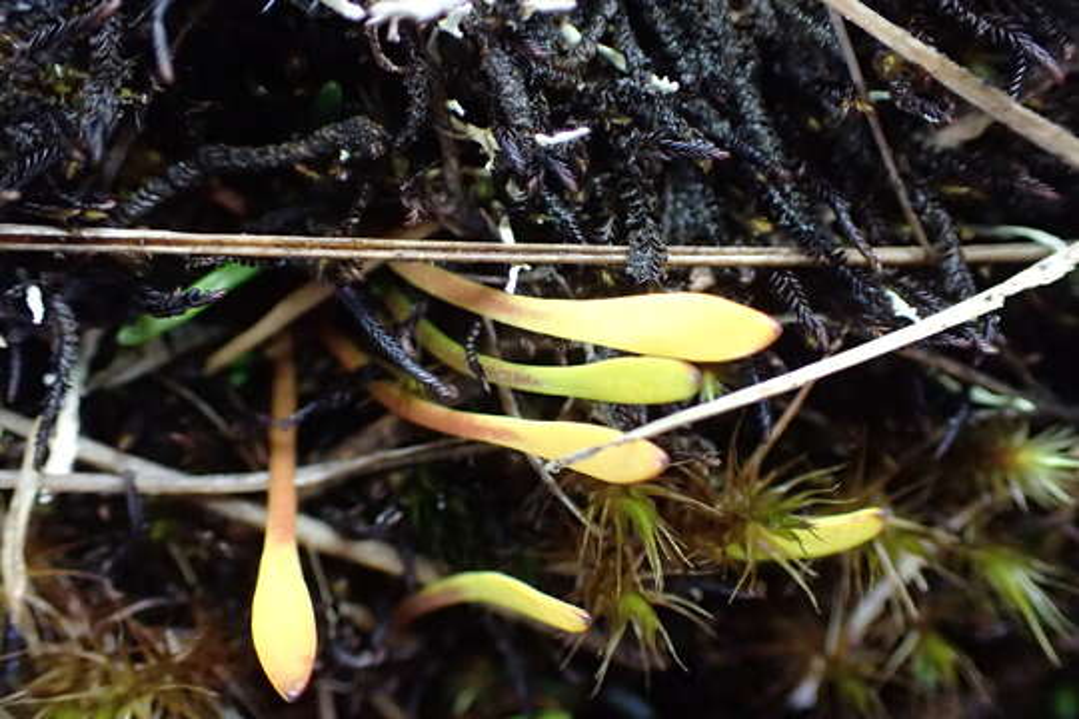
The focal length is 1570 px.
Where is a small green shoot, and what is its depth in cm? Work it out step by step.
Position in the image: (202, 284)
Endpoints: (120, 344), (250, 266)
Apparent size = √((250 − 120)² + (344 − 266)²) = 152 px
Actual size ≈ 1.2 cm
Depth = focal length × actual size ÷ apparent size = 1570 × 1.2 ÷ 152 = 12.4 cm
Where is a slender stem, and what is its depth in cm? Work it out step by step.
Position in the image: (282, 446)
Endpoints: (280, 540), (284, 332)
Apparent size = √((284 − 280)² + (540 − 332)²) = 208 px
Actual size ≈ 1.7 cm
Depth = focal length × actual size ÷ apparent size = 1570 × 1.7 ÷ 208 = 12.8 cm
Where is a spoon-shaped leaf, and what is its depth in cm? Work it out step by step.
Position in the image: (614, 318)
Endpoints: (390, 266), (774, 338)
Apparent size = √((774 − 390)² + (338 − 266)²) = 391 px
Actual size ≈ 2.8 cm
Depth = focal length × actual size ÷ apparent size = 1570 × 2.8 ÷ 391 = 11.2 cm
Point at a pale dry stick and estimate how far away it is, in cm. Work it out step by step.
Position in the image: (878, 132)
Endpoints: (830, 8), (926, 250)
Apparent size = √((926 − 830)² + (250 − 8)²) = 260 px
Actual size ≈ 2.1 cm
Depth = focal length × actual size ÷ apparent size = 1570 × 2.1 ÷ 260 = 12.7 cm
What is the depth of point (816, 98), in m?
0.126
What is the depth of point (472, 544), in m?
0.135
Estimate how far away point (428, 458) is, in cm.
13.2
